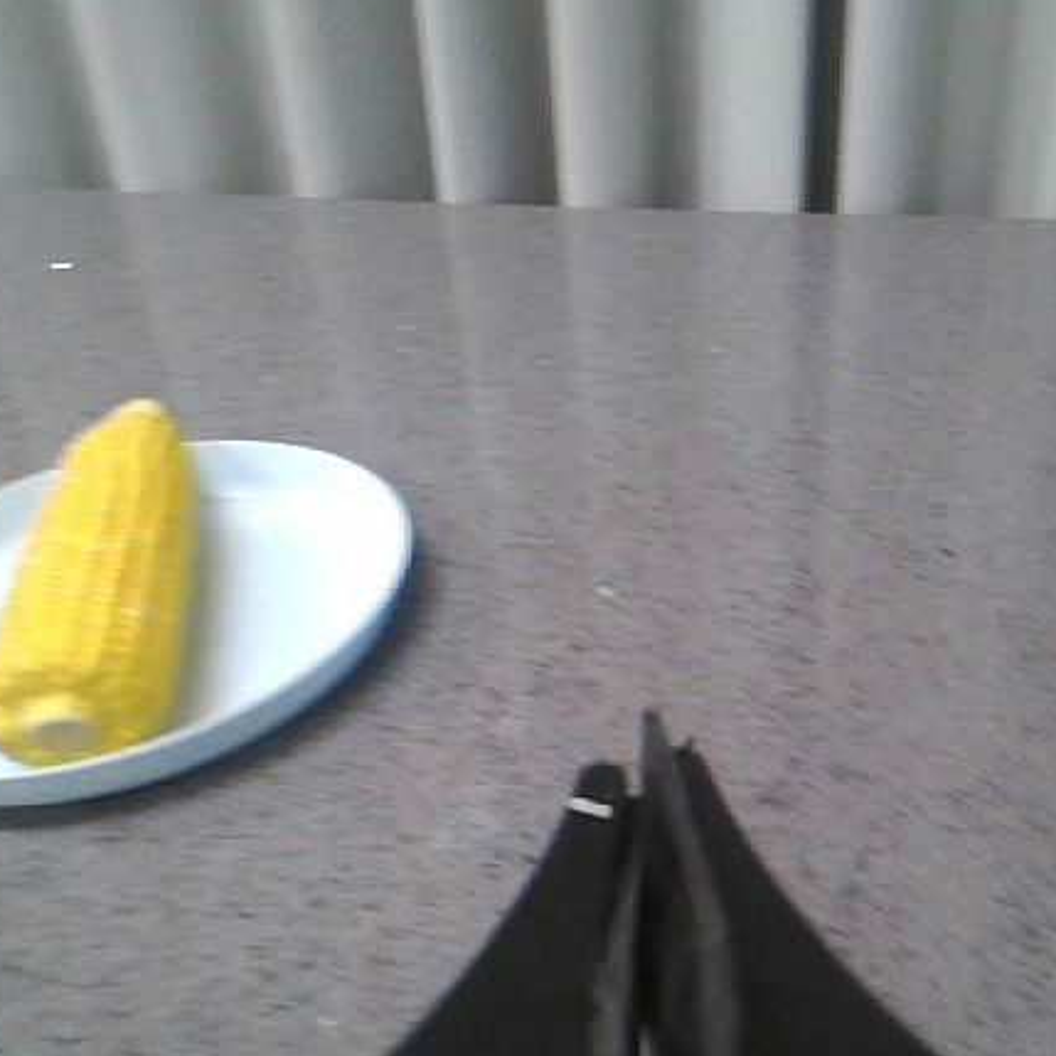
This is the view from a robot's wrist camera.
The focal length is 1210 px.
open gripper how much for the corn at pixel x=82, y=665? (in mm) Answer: About 50 millimetres
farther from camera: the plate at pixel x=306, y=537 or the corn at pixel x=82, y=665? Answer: The plate
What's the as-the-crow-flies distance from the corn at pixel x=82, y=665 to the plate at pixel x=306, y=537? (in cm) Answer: About 12.3 centimetres
